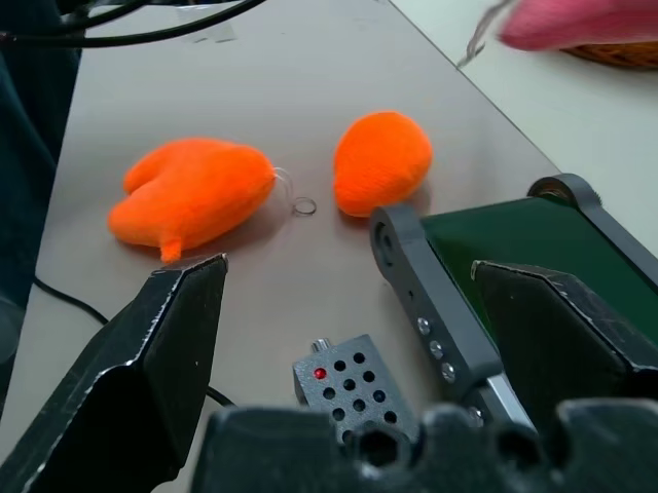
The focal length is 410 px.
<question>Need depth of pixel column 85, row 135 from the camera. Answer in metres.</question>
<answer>Roughly 0.329 metres.</answer>
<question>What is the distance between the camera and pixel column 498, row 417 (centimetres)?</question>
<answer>About 13.2 centimetres from the camera.</answer>
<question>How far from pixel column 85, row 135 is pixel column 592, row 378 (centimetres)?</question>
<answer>My estimate is 37.3 centimetres.</answer>
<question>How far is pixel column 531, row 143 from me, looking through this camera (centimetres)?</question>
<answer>I'd say 34.2 centimetres.</answer>
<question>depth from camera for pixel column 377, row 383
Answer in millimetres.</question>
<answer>Depth: 172 millimetres.</answer>
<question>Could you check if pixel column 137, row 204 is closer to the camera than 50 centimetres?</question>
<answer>Yes.</answer>
